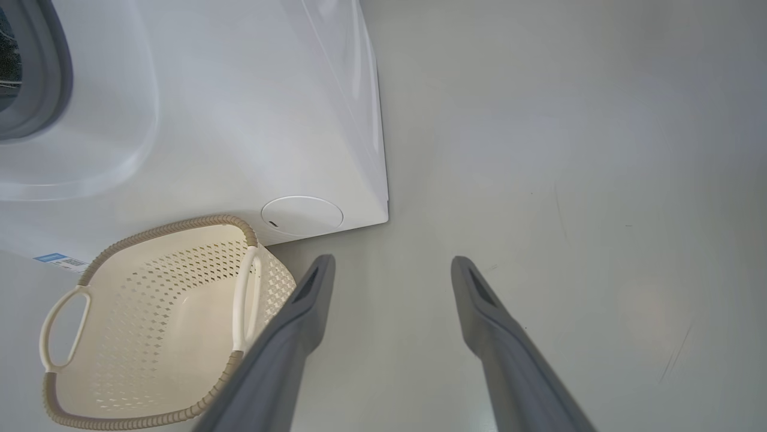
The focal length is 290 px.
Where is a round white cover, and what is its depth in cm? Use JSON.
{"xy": [302, 215], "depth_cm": 37.9}
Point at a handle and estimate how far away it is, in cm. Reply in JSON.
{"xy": [60, 324], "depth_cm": 34.6}
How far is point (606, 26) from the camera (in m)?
0.512
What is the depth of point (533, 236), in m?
0.366
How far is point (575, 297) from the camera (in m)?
0.321
